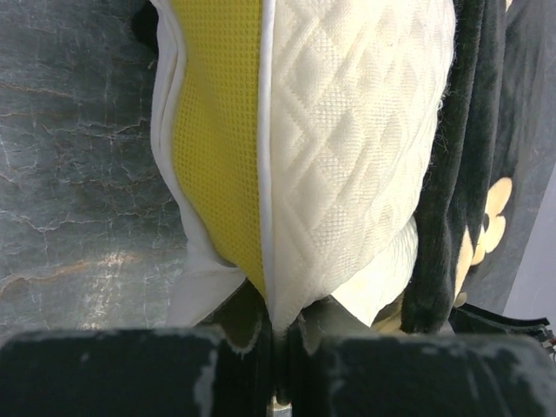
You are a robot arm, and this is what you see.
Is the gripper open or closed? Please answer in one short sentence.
The gripper is closed on some fabric.

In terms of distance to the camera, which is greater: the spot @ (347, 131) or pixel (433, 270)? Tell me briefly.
I think pixel (433, 270).

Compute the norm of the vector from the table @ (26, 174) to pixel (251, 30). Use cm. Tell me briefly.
Roughly 19.6 cm in a straight line.

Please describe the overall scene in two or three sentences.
A dark gripper at the bottom of the view is pinching a soft item with a white quilted face and a yellow textured panel. To the right lies dark, plush-looking fabric with a pale flower-like pattern. A dark grey surface with fine, crack-like lines is visible on the left.

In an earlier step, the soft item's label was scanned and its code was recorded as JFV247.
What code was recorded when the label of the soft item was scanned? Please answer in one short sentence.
The recorded code was JFV247.

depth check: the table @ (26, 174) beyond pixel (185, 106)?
Yes.

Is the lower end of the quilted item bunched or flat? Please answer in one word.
Bunched.

